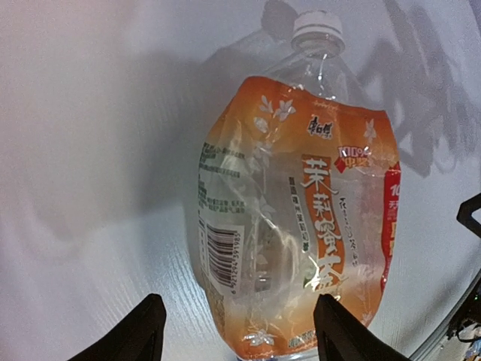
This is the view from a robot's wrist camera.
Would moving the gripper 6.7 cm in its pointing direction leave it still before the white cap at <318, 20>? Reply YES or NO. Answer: YES
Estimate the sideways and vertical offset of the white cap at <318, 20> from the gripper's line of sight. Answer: right 4.5 cm / up 11.6 cm
